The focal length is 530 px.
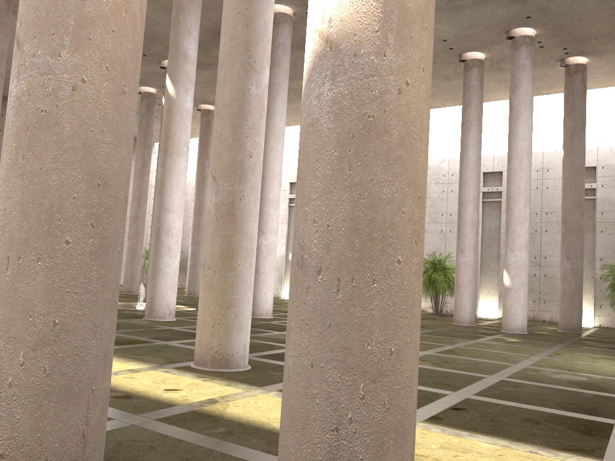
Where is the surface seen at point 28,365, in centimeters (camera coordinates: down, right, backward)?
(79, -163, -311)

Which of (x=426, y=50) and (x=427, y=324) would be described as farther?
(x=427, y=324)

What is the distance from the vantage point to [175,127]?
1464 centimetres

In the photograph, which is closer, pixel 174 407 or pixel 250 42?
pixel 174 407

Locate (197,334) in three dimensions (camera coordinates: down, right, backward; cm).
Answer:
(151, -160, -776)

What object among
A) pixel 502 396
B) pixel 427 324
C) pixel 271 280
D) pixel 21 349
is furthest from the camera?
pixel 427 324

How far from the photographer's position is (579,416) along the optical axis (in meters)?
6.15

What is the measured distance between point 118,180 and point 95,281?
0.67 meters

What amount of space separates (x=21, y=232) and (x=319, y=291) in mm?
1820

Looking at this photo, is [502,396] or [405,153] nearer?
[405,153]

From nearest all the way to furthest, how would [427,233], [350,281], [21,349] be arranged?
1. [350,281]
2. [21,349]
3. [427,233]

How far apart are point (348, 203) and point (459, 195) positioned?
61.1ft

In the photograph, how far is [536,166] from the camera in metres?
26.0

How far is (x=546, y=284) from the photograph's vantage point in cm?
2520

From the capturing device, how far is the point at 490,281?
1055 inches

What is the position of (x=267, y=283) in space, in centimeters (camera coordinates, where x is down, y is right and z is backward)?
(171, -130, -1734)

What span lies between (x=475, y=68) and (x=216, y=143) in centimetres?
1579

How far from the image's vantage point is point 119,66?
347cm

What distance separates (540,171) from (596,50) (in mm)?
7158

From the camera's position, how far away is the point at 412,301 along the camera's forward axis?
117 inches

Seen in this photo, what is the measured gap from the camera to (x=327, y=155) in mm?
2980

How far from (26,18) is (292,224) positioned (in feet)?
100

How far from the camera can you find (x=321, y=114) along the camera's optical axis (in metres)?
3.04
